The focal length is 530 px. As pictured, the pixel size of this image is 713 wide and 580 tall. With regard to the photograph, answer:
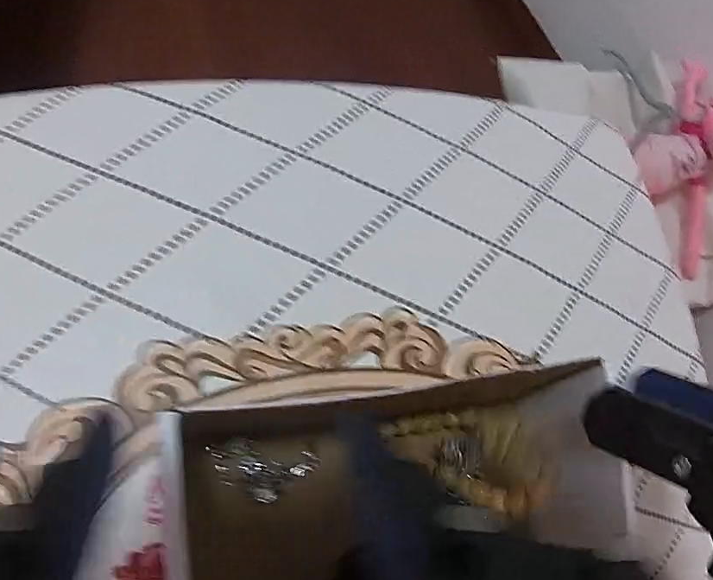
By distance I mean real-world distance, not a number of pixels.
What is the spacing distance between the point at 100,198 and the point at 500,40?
1.160 m

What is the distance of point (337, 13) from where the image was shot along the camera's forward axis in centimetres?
99.4

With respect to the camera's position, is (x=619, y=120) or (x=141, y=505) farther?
(x=619, y=120)

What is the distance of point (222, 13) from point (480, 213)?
83.4cm

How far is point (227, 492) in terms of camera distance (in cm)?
20.6

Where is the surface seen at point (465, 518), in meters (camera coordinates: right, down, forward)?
(0.021, 0.039, 0.086)

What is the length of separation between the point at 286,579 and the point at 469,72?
1064 millimetres

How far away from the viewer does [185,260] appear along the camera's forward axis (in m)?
0.238

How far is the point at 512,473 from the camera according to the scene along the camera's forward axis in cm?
24.8

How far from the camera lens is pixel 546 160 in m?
0.343

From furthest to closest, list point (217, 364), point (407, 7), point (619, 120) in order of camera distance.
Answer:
point (407, 7) > point (619, 120) > point (217, 364)

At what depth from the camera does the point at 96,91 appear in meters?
0.256

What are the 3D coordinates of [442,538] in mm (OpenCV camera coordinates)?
(16, 40, 81)

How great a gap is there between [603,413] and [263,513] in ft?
0.461

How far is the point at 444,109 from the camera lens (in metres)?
0.329

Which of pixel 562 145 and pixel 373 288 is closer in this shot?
pixel 373 288

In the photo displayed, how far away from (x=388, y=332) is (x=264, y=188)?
0.096 meters

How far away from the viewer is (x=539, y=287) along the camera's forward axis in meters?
0.300

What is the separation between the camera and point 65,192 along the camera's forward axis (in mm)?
230

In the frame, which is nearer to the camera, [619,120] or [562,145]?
[562,145]

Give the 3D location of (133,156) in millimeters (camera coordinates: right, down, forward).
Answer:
(-113, -70, 249)

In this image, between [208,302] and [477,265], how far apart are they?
0.147m

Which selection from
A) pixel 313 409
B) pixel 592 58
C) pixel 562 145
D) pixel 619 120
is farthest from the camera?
pixel 592 58
